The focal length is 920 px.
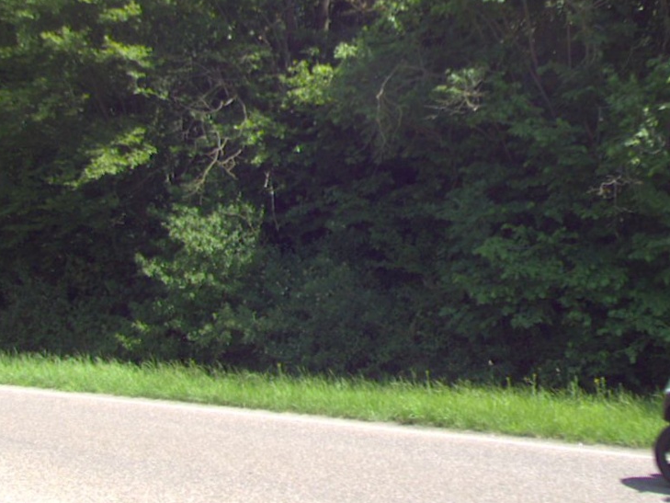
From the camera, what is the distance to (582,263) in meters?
12.6

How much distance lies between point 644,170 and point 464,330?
3.39 metres

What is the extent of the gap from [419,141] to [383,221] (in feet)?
4.66

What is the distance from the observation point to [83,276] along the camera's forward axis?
63.4 ft

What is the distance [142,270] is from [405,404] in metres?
10.2

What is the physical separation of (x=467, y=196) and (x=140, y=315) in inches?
249

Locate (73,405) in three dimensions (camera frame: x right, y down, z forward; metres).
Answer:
(-3.25, 1.86, 11.32)

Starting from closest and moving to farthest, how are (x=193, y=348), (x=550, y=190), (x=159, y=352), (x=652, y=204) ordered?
(x=652, y=204), (x=550, y=190), (x=193, y=348), (x=159, y=352)

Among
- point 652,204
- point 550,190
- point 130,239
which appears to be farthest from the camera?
point 130,239

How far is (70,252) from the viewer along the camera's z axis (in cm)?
1980

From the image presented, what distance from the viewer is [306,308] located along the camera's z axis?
14.5 meters

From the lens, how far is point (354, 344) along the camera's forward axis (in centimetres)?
1397

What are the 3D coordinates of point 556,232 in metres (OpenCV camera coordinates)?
(2.98, -0.25, 12.47)

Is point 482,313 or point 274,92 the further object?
point 274,92

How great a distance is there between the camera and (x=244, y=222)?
53.9ft

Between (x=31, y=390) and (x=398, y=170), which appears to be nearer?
(x=31, y=390)

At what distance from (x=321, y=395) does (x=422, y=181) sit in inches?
325

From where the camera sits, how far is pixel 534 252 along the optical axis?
1271cm

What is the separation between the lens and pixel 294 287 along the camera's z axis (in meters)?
15.1

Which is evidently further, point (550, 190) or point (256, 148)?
point (256, 148)

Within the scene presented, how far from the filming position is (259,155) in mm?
16410

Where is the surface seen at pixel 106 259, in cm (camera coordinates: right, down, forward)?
(-485, 18, 1927)

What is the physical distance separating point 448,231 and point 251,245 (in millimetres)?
3346
